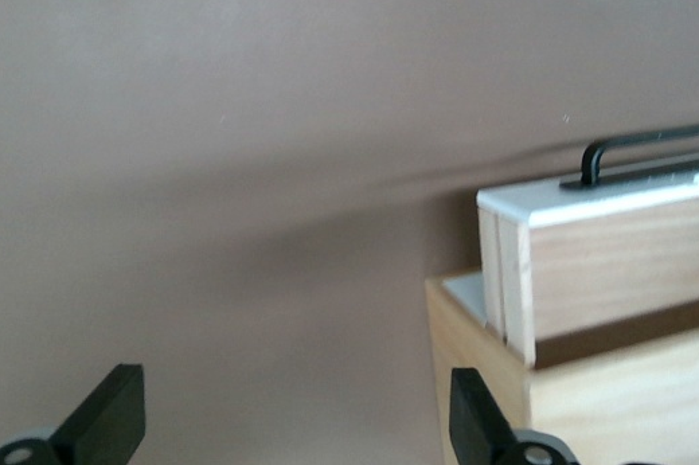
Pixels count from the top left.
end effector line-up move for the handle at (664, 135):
10.9 in right, then 3.0 in up
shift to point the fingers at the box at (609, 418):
8.5 in right, then 5.3 in down
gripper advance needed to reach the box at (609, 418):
8.3 in
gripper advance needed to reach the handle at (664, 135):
10.3 in
